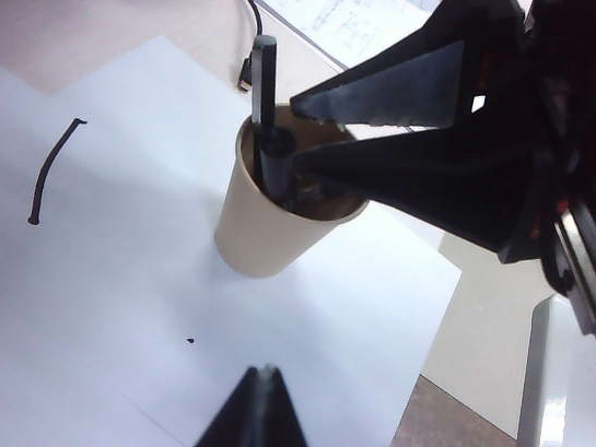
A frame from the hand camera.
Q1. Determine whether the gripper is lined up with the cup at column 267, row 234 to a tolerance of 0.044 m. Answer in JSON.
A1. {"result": false}

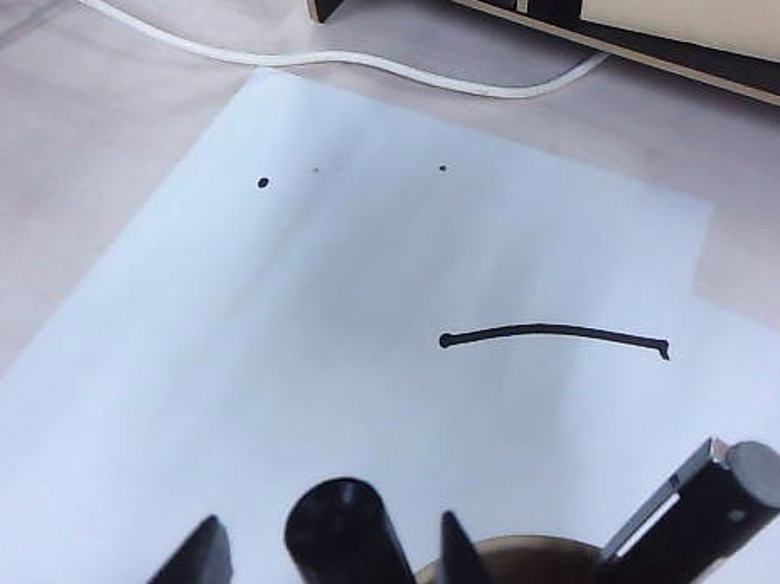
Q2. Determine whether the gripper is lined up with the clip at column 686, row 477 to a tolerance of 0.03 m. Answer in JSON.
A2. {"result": false}

